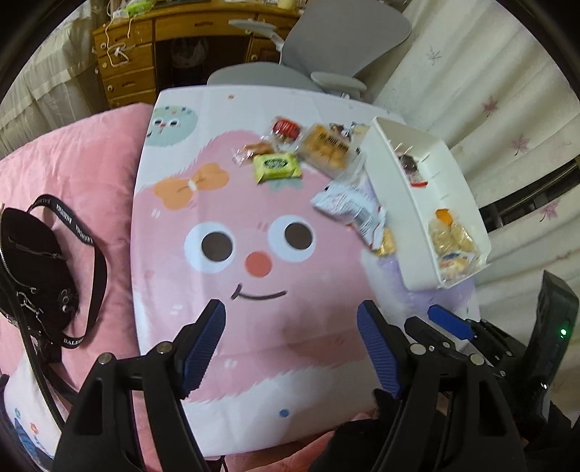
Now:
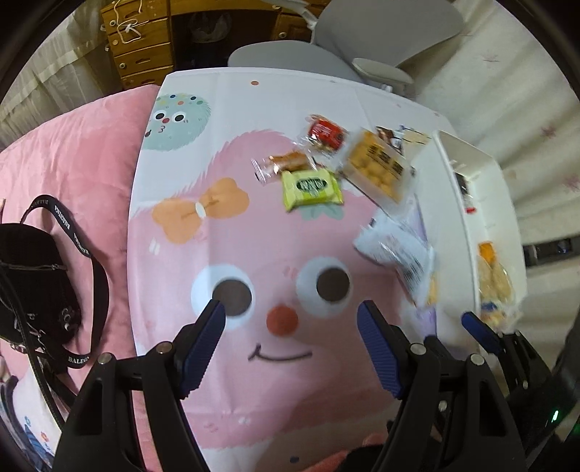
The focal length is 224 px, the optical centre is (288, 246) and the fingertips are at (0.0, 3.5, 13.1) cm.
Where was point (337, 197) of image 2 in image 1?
[296, 172]
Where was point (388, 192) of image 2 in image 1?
[337, 165]
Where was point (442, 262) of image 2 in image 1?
[395, 219]
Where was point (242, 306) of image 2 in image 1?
[225, 253]
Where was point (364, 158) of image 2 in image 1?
[317, 143]
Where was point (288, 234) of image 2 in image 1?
[259, 199]
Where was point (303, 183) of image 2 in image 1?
[269, 162]
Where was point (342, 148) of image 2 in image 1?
[298, 138]
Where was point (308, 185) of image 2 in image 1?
[272, 164]
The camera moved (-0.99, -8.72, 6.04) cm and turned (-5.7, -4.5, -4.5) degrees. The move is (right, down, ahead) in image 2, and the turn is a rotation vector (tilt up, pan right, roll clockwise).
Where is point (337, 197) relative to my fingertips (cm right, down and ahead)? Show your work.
Same point in image 1: (296, 172)
Lens distortion: small
Corrected for the turn = (296, 172) rotated by (5.7, 4.5, 4.5) degrees = (321, 147)
Shift in y = 147 - 197 = -50 px
Pixels from centre = 147 - 246 = -99 px
Depth = (focal length · move down - pixels from centre · move ahead) / shift = (224 · (-8.72) - (-99) · 6.04) / (-50) = (-1953.28 - (-597.96)) / (-50) = -1355.32 / (-50) = 27.1 cm
Right of the camera ≈ 6.1 cm
Down from the camera ≈ -6.1 cm
From the fingertips = (right, down, depth) - fingertips = (6.1, -6.1, 27.1) - (0.0, 3.5, 13.1) = (6.1, -9.6, 14.0) cm
Would closing now pinch that exact spot? no
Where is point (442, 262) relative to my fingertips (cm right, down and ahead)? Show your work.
Same point in image 1: (395, 219)
Lens distortion: too large to triangulate
Estimated depth ≈ 25.8 cm
Right of the camera ≈ 21.5 cm
Down from the camera ≈ 2.3 cm
From the fingertips = (right, down, depth) - fingertips = (21.5, 2.3, 25.8) - (0.0, 3.5, 13.1) = (21.5, -1.2, 12.7) cm
Would closing now pinch that exact spot? no
